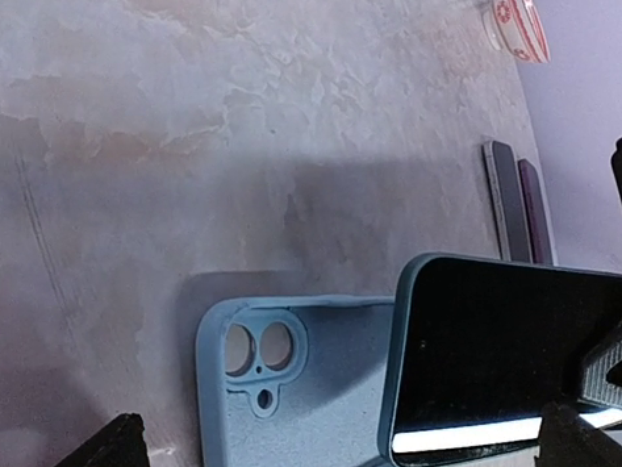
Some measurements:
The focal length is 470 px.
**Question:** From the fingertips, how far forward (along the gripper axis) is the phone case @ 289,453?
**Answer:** 3.1 centimetres

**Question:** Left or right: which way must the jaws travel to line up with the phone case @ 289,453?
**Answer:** Left

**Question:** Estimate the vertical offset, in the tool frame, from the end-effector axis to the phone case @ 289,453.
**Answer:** Down by 5.0 centimetres

